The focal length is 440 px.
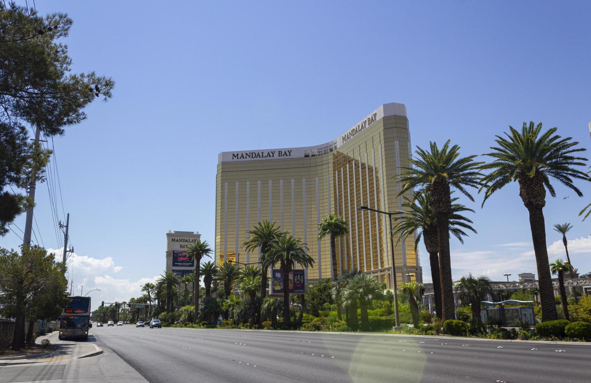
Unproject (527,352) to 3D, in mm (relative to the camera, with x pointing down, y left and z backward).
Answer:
(6790, -9786, -18625)

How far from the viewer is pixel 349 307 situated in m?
44.5

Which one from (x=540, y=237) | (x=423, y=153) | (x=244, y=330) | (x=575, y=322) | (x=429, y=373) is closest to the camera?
(x=429, y=373)

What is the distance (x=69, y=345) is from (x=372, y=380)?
25.3m

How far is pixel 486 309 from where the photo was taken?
133 feet

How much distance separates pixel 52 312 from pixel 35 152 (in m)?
16.5

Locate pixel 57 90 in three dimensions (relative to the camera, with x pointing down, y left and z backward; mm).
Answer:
(-3517, 8338, -15453)

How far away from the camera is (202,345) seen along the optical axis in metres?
26.8

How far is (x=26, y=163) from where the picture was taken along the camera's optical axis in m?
18.0

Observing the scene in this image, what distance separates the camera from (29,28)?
14.3 meters

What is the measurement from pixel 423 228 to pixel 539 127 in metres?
14.7

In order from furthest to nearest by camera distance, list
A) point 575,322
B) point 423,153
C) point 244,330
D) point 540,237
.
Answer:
point 244,330 → point 423,153 → point 540,237 → point 575,322

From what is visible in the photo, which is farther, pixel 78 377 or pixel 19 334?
pixel 19 334

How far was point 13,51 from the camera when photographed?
13859 millimetres

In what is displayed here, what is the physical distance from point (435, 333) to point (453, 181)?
1270 cm

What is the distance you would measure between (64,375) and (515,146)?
104 ft

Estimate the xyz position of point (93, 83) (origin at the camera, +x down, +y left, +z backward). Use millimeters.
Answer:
(-4040, 7575, -16531)

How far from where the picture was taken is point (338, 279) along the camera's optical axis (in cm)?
5428

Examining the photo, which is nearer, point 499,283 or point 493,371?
point 493,371

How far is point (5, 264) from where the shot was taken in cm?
2444

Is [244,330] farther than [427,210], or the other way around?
[244,330]

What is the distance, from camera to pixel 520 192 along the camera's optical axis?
32.8 m

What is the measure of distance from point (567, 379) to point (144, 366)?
13603 mm
